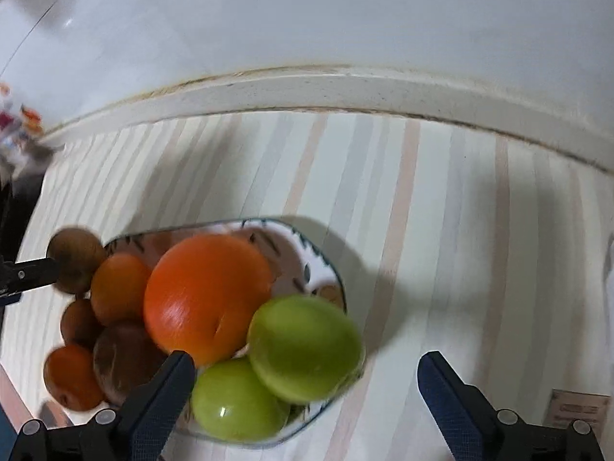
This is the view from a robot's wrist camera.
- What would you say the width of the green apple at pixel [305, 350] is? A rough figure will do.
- Looks like 0.05 m.
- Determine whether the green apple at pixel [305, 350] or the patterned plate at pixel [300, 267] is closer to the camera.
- Looks like the green apple.
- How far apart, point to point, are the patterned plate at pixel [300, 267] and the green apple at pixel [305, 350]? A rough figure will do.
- roughly 0.08 m
